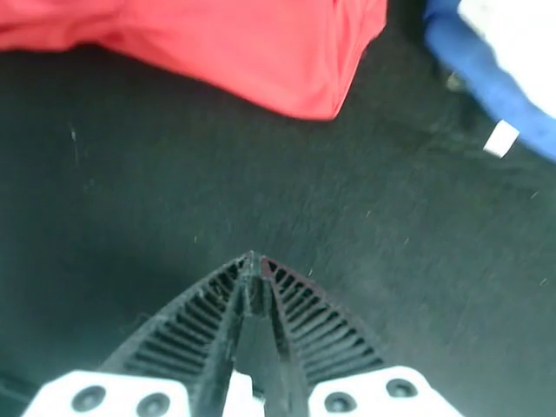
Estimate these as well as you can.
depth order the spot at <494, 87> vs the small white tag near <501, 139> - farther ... small white tag near <501, 139>
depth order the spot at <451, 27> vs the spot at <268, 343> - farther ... spot at <268, 343>
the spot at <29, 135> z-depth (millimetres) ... 252
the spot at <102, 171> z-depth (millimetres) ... 257
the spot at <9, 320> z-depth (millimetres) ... 257
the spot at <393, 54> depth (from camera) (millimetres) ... 268
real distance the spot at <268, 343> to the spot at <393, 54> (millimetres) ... 216
